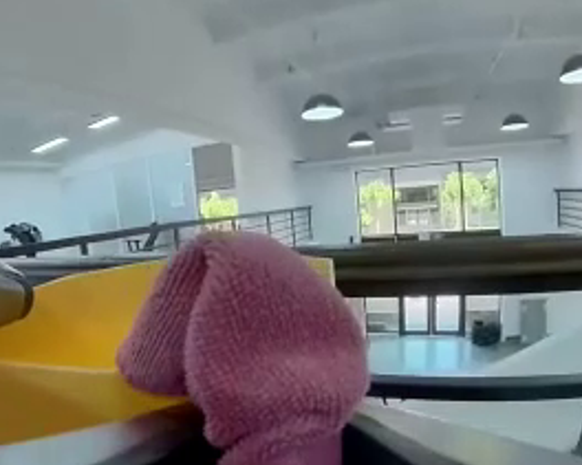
Query: distance from camera to the pink cloth at column 248, row 329? Give it in centimetres. Tell me briefly.
Result: It's roughly 8cm from the lens.
Query: What's the distance to the surface at column 505, row 258 from the camera position? Give it in centimetres. Tell me briefly.
Result: About 41cm from the camera.
Query: how far the surface at column 303, row 463 from the pink cloth at column 248, row 329
Give it in centimetres. Tell me briefly.
Result: Close to 4cm.
Query: How far is the surface at column 479, row 452 from where the picture was taken? Give it in centimetres. Tell me briefly.
Result: The surface at column 479, row 452 sits about 7cm away.
